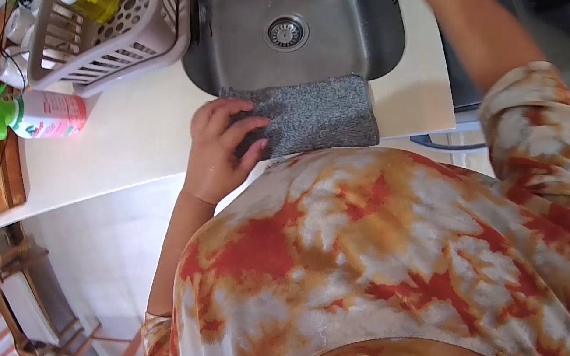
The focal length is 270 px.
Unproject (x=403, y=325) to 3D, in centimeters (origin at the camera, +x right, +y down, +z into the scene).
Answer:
(6.2, 8.1, 12.1)

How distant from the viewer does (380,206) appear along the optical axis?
16.8cm

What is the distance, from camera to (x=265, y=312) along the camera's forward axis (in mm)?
160

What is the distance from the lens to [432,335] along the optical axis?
0.358ft

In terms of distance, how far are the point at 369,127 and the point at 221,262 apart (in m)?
0.301

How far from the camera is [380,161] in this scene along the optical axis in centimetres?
19.6

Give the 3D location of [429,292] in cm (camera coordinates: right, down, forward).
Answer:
(7.8, 6.4, 12.4)

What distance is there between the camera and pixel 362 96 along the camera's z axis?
1.276ft

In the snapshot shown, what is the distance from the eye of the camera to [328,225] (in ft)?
0.602

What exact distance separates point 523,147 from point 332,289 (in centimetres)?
19.0

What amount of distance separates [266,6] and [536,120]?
24.23 inches

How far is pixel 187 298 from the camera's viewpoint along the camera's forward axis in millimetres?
191

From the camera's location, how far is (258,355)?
0.466ft

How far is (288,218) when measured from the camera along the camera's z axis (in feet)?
0.686

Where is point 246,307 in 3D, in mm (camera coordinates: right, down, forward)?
(-28, 86, 165)

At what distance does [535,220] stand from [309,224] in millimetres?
162
